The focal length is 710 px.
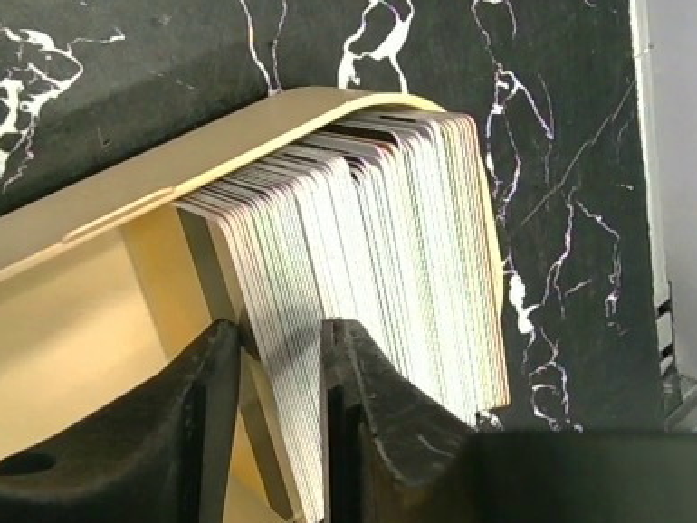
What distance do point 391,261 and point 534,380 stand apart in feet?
0.56

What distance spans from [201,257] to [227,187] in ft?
0.05

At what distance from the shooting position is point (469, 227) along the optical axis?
0.574ft

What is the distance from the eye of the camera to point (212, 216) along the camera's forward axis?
140 millimetres

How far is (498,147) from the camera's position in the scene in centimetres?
25.8

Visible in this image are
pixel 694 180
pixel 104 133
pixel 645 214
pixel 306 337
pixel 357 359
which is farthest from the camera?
pixel 694 180

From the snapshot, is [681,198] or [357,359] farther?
[681,198]

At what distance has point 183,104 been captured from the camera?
0.615 feet

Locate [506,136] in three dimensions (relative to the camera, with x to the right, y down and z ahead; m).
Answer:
(0.057, -0.045, 0.259)

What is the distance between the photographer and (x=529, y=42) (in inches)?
9.96

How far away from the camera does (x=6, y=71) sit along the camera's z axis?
16.1 cm

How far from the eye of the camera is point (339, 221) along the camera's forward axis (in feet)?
0.50

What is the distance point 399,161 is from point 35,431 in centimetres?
11.8

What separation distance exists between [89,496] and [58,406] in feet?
0.52

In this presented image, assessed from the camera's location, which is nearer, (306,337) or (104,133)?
(306,337)

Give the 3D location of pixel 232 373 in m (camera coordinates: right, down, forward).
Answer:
(-0.021, 0.020, 0.127)

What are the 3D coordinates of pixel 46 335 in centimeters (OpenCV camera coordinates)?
(-7.7, 1.9, 17.9)

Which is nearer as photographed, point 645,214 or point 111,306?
point 111,306

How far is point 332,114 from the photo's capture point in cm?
16.4

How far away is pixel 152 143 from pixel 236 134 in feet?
0.10

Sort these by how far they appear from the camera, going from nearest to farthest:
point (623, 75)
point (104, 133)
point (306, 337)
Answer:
point (306, 337), point (104, 133), point (623, 75)

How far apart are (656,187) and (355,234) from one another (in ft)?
0.79

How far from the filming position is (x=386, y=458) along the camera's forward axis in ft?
0.24
